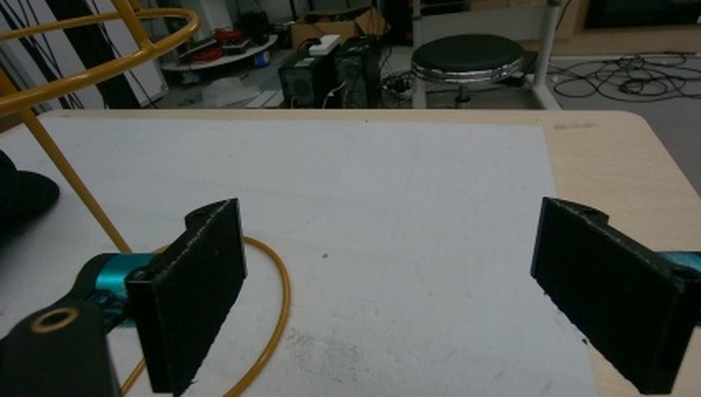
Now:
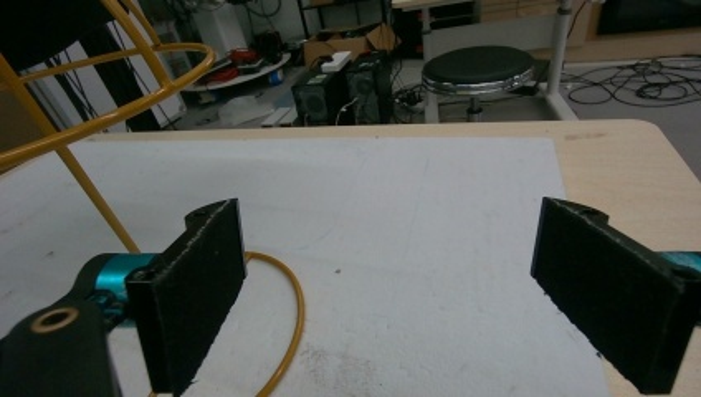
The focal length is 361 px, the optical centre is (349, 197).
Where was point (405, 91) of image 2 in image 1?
[394, 78]
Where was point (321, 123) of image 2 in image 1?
[308, 107]
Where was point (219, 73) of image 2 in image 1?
[202, 53]
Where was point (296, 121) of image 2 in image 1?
[282, 104]
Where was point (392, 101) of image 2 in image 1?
[380, 88]
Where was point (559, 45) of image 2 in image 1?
[548, 37]
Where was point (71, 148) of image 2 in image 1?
[43, 122]
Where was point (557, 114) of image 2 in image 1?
[543, 106]
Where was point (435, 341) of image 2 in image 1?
[423, 327]
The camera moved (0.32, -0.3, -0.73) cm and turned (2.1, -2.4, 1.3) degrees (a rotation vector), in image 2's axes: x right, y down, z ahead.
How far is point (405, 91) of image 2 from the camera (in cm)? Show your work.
Match in image 1: (394, 78)
Lens distortion: small
Corrected for the turn = (394, 78) rotated by (-2.1, 2.4, -1.3) degrees = (406, 91)
Shift in x = 406 − 405 = 1 px, too small to triangulate
Estimated depth ≈ 211.0 cm
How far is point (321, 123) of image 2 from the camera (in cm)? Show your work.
Match in image 1: (308, 107)
Lens distortion: small
Corrected for the turn = (308, 107) rotated by (-2.1, 2.4, -1.3) degrees = (322, 122)
Shift in x = 322 − 321 = 1 px, too small to triangulate
Estimated depth ≈ 170.4 cm
